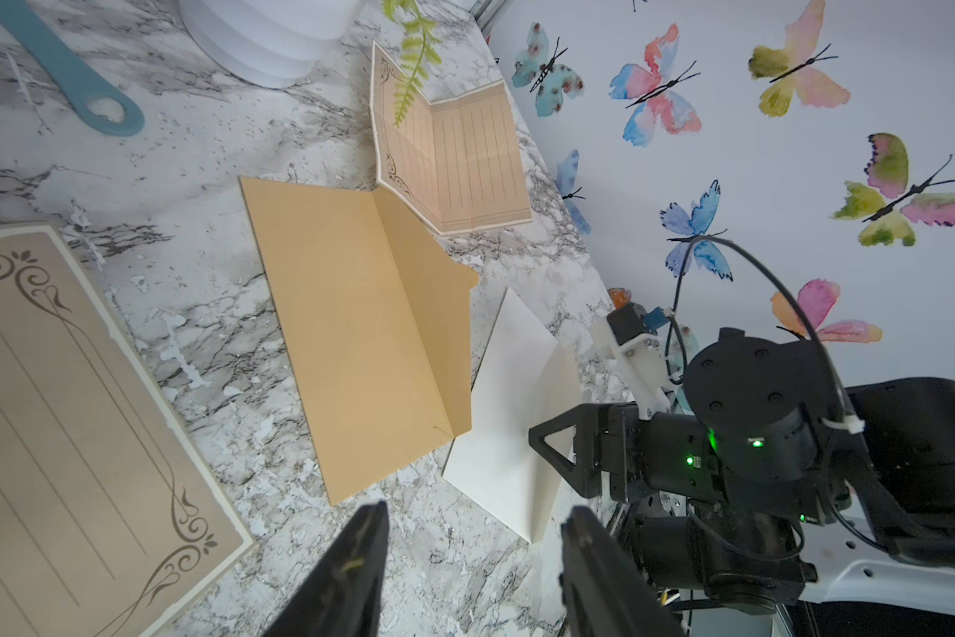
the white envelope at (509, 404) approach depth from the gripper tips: 0.24 meters
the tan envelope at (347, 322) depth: 0.29 meters
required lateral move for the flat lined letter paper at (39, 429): left
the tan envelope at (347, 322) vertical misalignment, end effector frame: 0.06 meters down
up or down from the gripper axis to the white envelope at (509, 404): down
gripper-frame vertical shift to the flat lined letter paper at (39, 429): 0.03 meters down
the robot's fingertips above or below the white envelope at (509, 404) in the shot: below
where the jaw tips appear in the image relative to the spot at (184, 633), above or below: above
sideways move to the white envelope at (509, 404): 0.04 meters right
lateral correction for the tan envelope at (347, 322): left
